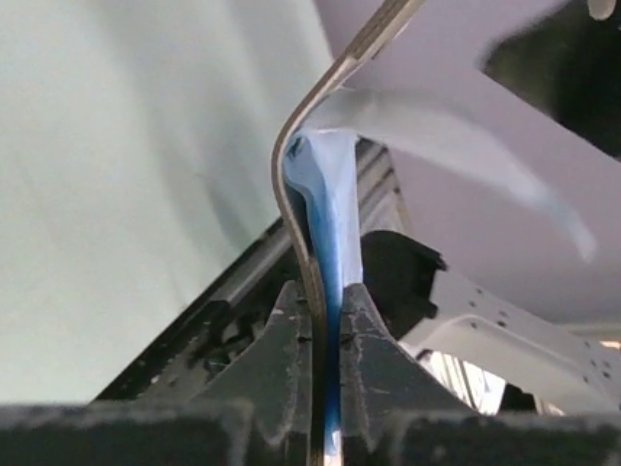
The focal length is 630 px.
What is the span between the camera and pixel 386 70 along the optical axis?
0.757 m

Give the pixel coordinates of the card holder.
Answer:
(288, 169)

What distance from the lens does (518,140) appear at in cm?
73.5

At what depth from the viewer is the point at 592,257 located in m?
0.772

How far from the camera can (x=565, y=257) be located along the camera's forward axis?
0.788 metres

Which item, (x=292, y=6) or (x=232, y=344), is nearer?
(x=232, y=344)

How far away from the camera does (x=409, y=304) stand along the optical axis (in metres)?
0.490

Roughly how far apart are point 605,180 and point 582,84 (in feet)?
1.653

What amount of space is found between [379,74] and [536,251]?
1.003 ft

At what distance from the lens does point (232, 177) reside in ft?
1.819

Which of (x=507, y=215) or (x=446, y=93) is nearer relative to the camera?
(x=446, y=93)

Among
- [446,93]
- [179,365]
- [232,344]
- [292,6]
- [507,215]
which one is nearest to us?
[179,365]

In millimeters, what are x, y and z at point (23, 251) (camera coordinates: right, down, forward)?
(-172, 11, 382)

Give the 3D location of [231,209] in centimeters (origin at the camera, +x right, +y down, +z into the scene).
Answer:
(-6.8, -2.1, 55.1)

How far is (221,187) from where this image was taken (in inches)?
21.29

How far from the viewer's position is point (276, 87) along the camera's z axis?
24.67 inches

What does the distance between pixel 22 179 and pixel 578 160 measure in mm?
595

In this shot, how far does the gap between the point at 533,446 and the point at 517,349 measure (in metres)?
0.506
